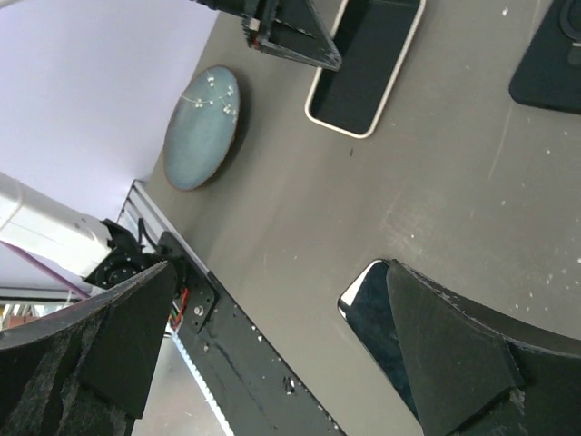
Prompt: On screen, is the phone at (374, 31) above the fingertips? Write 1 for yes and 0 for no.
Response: 1

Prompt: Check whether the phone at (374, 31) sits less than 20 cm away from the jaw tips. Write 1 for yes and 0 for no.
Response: 0

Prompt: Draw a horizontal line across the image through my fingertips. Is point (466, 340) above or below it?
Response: below

